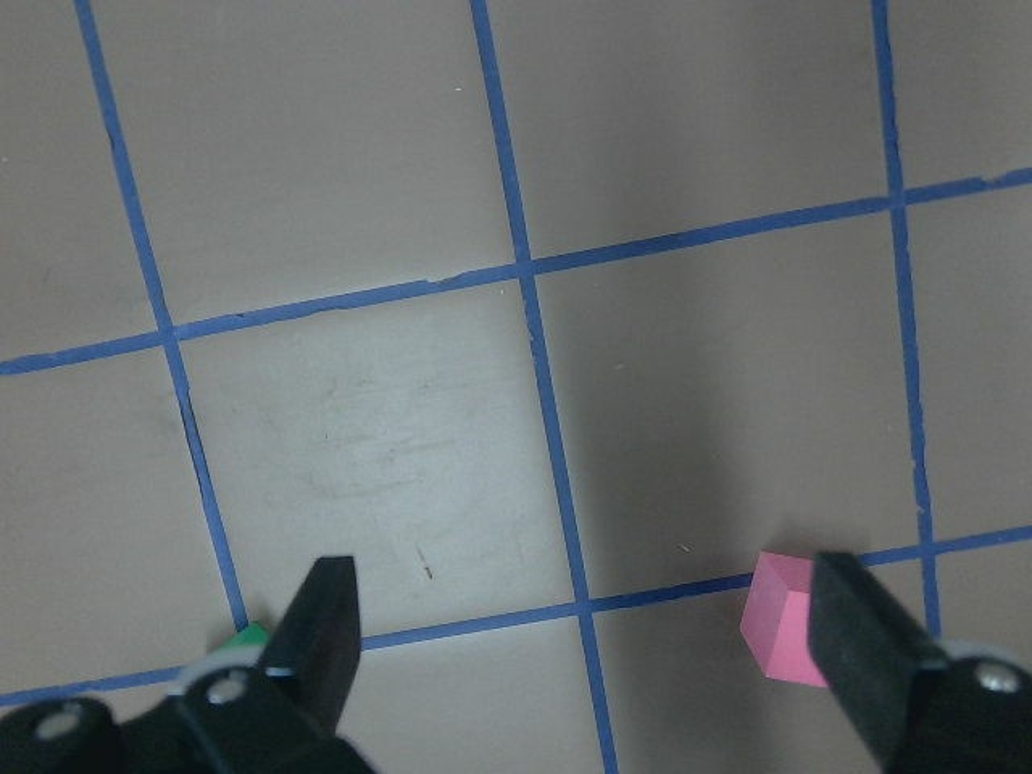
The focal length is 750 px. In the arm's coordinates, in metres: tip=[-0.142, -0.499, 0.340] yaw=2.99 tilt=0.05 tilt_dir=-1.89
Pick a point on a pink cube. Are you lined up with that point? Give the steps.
Pink cube: pixel (776, 616)
Spot straight below the gripper: (554, 363)
Offset right in the picture ≈ 0.134 m
Offset up in the picture ≈ -0.151 m
Picture right, in the arm's axes = (cos(yaw), sin(yaw)) = (cos(2.99), sin(2.99)) = (-0.989, 0.151)
Picture up, in the arm's axes = (-sin(yaw), cos(yaw)) = (-0.151, -0.989)
Move = offset right × picture right + offset up × picture up = 0.134 × (-0.989, 0.151) + (-0.151) × (-0.151, -0.989) = (-0.110, 0.170) m
Target = tip + move = (-0.142, -0.499) + (-0.110, 0.170) = (-0.252, -0.329) m
Length of the move = √((-0.110)² + 0.170²) = 0.202 m
Lined up (within 0.02 m)? 0.202 ≥ 0.02, so no
